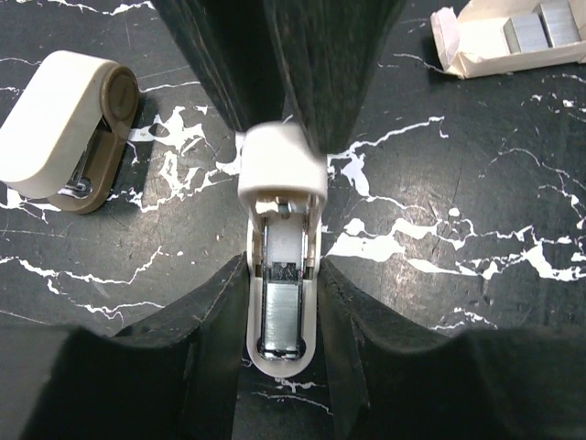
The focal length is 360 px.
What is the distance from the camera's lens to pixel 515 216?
153 mm

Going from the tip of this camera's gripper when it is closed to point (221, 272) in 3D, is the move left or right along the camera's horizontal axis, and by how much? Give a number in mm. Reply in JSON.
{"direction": "left", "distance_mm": 21}

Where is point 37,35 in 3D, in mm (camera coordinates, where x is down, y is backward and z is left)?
(-93, -177, 124)

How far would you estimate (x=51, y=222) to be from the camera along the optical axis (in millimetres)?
162

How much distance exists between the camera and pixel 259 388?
14.7 centimetres

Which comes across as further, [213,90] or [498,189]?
[498,189]

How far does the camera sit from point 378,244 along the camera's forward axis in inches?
6.04

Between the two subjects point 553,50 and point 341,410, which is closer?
point 341,410

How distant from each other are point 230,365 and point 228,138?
0.098 m

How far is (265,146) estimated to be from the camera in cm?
8.1

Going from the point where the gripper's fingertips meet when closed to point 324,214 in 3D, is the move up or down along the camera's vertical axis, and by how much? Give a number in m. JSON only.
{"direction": "up", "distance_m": 0.022}

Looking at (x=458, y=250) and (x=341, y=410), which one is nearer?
(x=341, y=410)

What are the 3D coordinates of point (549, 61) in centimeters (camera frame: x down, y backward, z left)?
(-7.2, -15.9, -11.8)

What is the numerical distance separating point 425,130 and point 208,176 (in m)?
0.100

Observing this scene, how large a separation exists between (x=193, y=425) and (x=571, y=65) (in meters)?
0.208

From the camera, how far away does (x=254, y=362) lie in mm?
140

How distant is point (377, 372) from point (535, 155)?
15.0 centimetres

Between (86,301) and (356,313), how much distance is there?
12.5 centimetres

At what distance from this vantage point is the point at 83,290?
0.156 metres

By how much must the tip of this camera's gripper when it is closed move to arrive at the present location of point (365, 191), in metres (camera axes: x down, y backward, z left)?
(-0.033, -0.008, -0.037)

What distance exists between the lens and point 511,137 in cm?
15.8

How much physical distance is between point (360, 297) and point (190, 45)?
2.94 inches

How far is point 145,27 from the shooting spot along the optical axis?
0.574 feet

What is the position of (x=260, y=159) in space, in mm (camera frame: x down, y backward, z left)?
(-14, -81, 6)

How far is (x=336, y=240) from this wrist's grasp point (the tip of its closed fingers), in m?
0.026
